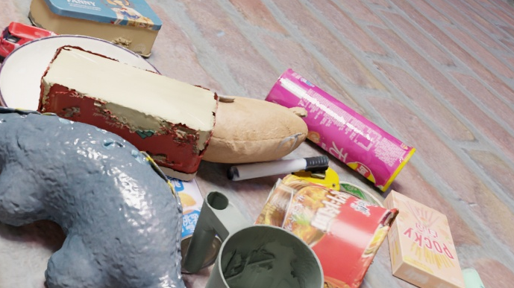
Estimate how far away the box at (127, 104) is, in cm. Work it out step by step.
Opposite edges: (49, 64), (208, 141)
Actual size across the line of sight ≈ 17.1 cm
Size in the image = √((208 − 49)² + (141 − 64)²) = 177 px
Focal length ≈ 680 px
Depth = focal length × actual size ÷ size in the image = 680 × 17.1 ÷ 177 = 65.7 cm
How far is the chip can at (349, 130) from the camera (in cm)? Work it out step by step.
Opposite edges: (274, 83), (401, 171)
Actual size across the line of sight ≈ 21.6 cm
Size in the image = √((401 − 274)² + (171 − 83)²) = 155 px
Depth = focal length × actual size ÷ size in the image = 680 × 21.6 ÷ 155 = 94.8 cm
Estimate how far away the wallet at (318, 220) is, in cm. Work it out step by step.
Opposite edges: (268, 195), (372, 236)
Actual size across the line of sight ≈ 12.6 cm
Size in the image = √((372 − 268)² + (236 − 195)²) = 112 px
Depth = focal length × actual size ÷ size in the image = 680 × 12.6 ÷ 112 = 76.5 cm
